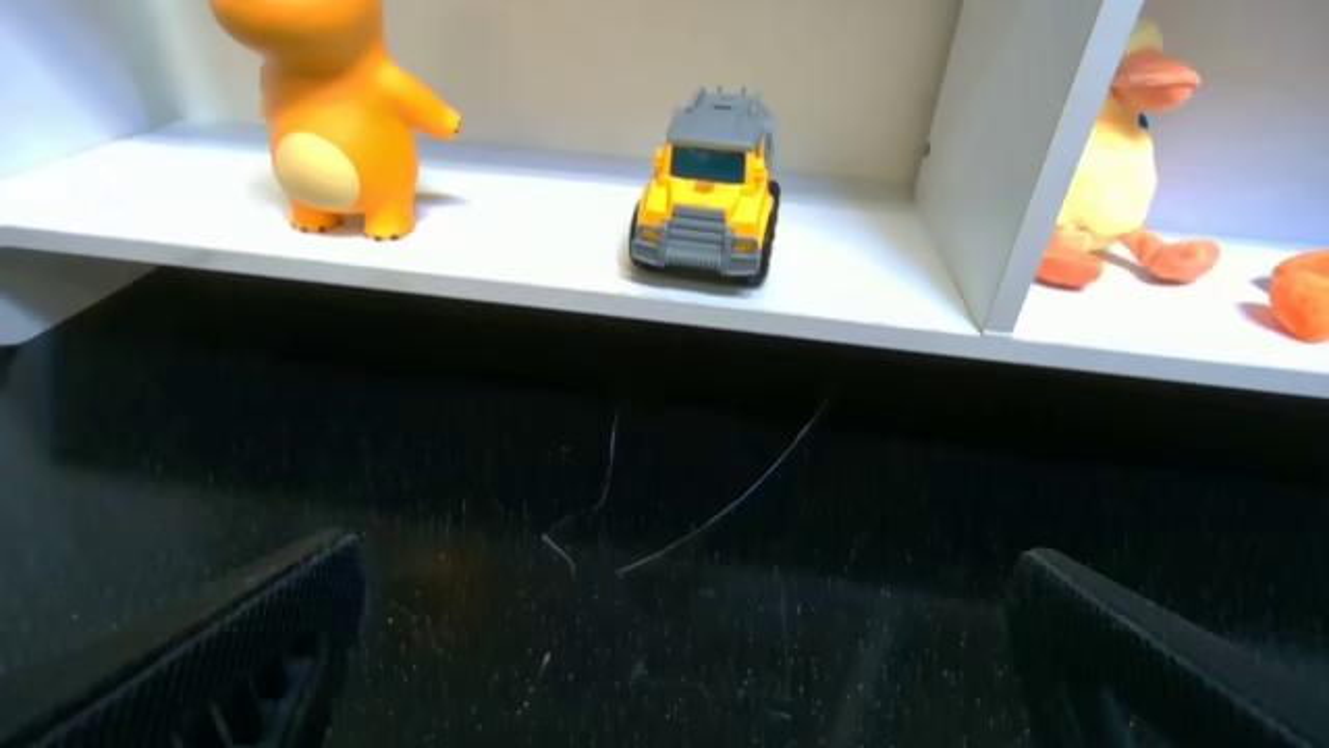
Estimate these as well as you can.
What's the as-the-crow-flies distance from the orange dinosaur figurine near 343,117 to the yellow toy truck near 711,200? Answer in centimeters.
16.9
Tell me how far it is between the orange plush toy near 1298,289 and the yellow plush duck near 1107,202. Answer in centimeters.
8.3
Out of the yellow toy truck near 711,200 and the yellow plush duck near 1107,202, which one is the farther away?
yellow plush duck
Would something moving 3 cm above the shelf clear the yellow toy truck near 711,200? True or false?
false
